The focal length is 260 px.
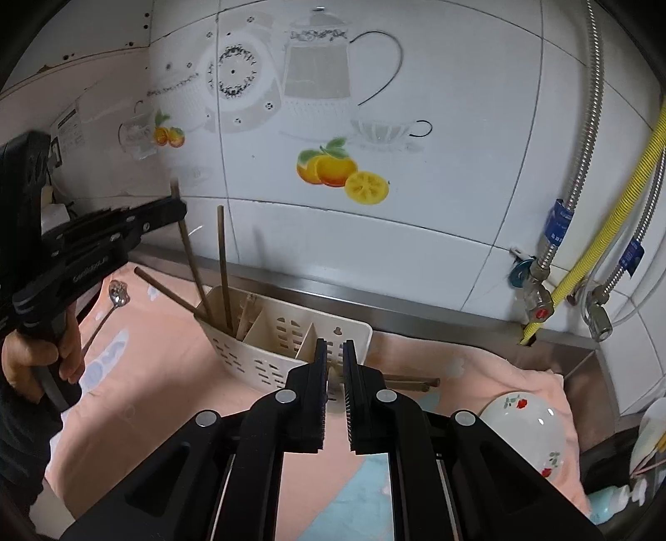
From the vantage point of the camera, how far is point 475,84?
0.490 ft

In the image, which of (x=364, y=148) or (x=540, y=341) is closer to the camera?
(x=364, y=148)

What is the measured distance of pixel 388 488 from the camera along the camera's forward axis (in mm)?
243

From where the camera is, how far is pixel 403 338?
1.110 feet

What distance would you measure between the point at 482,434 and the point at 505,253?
10.50 inches

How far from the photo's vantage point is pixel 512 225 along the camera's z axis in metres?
0.226

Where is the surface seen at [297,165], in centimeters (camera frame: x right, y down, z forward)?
(-3.7, -12.6, 25.2)

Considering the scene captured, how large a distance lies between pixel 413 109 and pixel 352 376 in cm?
22.4

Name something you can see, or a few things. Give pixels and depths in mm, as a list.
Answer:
- spoon (118, 293): 420 mm
- caddy (266, 337): 317 mm
- plate (529, 433): 263 mm
- peach towel (166, 374): 337 mm

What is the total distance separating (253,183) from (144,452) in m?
0.408

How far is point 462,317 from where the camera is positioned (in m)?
0.316

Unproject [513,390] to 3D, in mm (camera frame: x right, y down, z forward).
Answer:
(289, 170, 307)

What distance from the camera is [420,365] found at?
35.8 cm

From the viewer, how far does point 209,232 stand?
34.9 centimetres

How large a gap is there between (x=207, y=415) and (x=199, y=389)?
0.339 m

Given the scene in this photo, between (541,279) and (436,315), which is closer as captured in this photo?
(541,279)

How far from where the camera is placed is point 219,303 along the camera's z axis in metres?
0.300

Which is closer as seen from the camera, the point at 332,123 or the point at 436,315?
the point at 332,123
